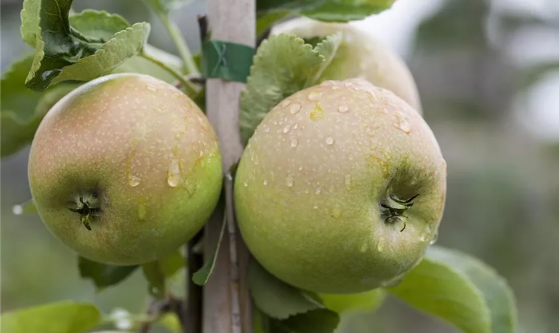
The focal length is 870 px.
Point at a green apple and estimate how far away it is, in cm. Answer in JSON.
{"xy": [340, 188], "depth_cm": 29.6}
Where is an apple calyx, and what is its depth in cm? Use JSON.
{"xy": [396, 209], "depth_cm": 30.7}
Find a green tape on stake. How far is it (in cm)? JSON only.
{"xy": [226, 60], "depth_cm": 34.0}
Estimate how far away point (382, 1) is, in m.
0.353
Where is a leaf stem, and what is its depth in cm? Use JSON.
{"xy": [179, 43], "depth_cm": 37.5}
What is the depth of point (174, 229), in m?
0.307
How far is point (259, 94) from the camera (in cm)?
33.4
